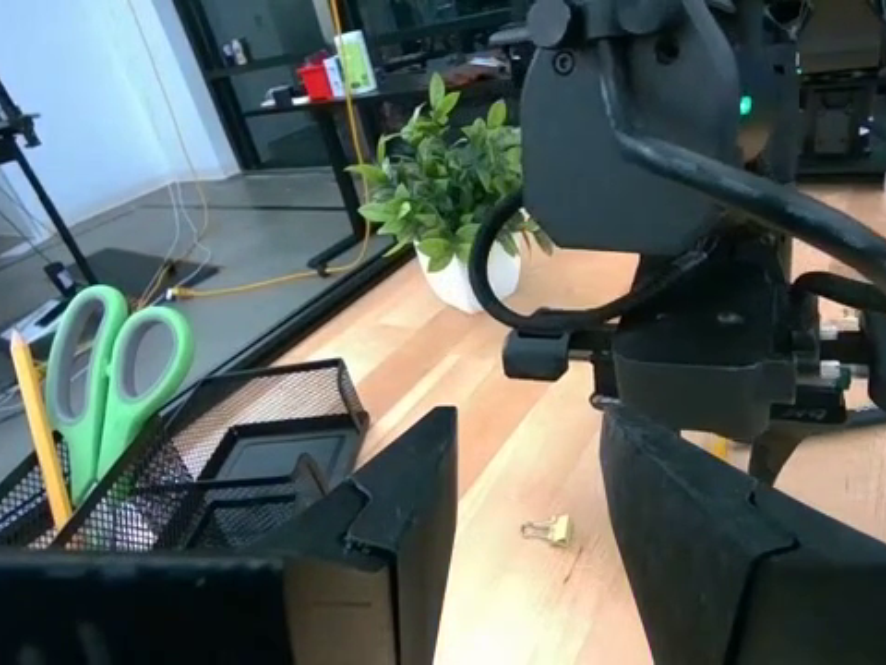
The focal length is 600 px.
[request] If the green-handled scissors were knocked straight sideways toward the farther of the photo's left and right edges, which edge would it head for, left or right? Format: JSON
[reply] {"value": "right"}
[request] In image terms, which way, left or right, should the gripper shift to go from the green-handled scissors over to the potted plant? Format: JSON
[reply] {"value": "right"}
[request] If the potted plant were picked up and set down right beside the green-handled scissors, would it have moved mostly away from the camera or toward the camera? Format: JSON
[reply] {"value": "toward the camera"}
